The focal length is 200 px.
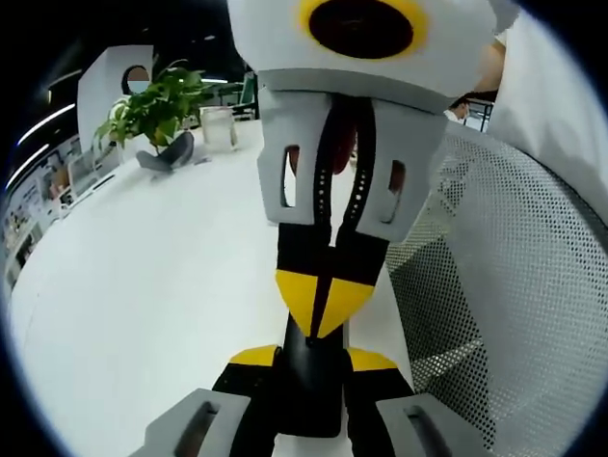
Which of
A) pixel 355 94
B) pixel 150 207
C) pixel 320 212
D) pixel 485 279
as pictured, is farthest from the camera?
pixel 150 207

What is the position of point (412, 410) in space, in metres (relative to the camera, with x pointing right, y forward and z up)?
(0.035, 0.039, -0.058)

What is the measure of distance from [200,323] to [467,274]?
235 mm

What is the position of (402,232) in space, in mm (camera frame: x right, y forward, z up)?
(42, 80, -1)

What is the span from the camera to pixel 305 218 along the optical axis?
3.35 inches

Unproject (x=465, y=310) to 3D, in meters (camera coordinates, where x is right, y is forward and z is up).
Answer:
(0.144, 0.127, -0.070)

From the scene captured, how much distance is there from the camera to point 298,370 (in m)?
0.091

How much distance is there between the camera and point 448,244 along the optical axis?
173 millimetres

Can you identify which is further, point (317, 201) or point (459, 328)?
point (459, 328)

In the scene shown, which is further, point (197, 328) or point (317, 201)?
point (197, 328)

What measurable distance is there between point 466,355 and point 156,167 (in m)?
0.617

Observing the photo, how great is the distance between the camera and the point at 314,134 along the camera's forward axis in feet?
0.253

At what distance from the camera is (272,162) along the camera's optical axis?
0.083m

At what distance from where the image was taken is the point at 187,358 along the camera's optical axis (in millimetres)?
108

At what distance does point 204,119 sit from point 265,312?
0.520 meters

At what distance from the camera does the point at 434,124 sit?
0.063 m

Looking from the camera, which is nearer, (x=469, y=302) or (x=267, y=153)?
(x=267, y=153)

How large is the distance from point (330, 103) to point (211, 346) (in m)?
0.163

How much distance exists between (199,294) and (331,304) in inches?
4.94

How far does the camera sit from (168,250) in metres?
0.203

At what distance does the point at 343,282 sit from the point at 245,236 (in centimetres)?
15.8

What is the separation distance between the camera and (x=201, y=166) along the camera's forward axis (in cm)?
44.9

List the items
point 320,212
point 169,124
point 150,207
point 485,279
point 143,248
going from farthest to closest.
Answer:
point 169,124 > point 150,207 > point 143,248 > point 485,279 > point 320,212
